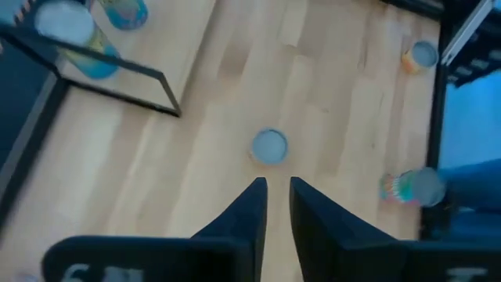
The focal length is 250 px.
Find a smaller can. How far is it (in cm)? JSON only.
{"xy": [419, 58], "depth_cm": 54.5}
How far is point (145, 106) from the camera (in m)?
0.46
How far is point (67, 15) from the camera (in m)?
0.33
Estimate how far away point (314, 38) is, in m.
0.55
